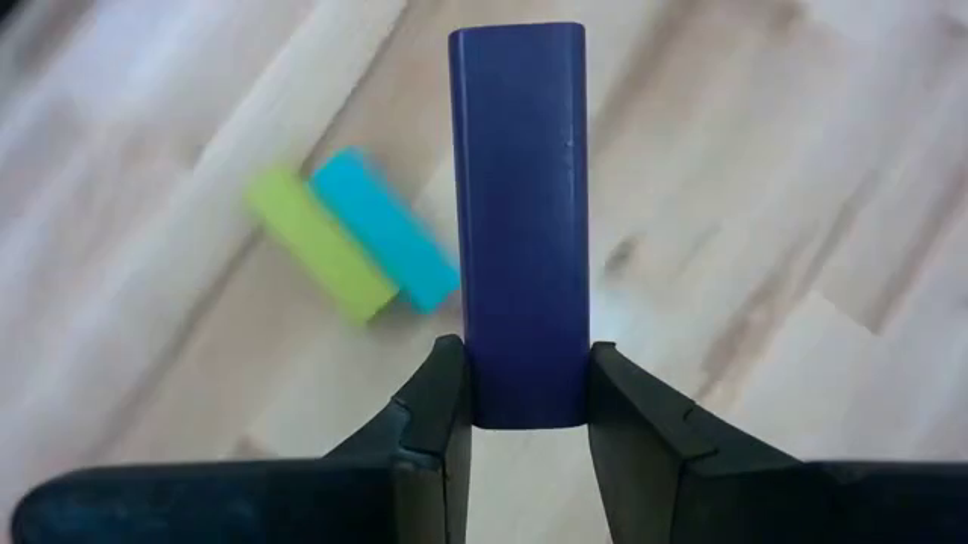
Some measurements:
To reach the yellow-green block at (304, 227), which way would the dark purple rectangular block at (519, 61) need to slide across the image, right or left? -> left
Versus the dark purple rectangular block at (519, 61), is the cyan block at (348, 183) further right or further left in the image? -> left
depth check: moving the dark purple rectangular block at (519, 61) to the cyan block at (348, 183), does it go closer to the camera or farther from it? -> farther
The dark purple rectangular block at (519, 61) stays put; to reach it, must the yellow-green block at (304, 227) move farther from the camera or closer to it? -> closer
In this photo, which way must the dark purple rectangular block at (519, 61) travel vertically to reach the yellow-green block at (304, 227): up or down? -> down
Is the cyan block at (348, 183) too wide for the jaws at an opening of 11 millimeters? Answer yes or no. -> yes
